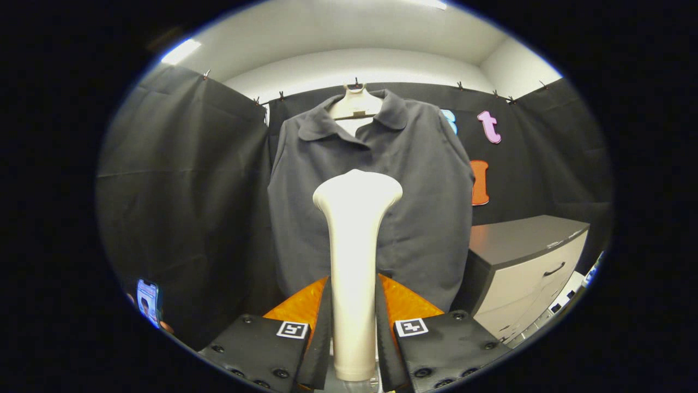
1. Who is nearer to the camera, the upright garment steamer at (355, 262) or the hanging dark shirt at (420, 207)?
It's the upright garment steamer.
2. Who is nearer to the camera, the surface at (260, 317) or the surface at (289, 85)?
It's the surface at (260, 317).
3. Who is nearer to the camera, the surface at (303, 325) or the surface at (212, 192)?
It's the surface at (303, 325).
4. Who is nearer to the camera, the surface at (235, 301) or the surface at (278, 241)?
It's the surface at (278, 241).
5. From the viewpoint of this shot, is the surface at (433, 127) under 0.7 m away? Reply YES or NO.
YES
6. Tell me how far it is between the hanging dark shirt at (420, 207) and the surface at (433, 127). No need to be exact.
It comes to 0.22 m.
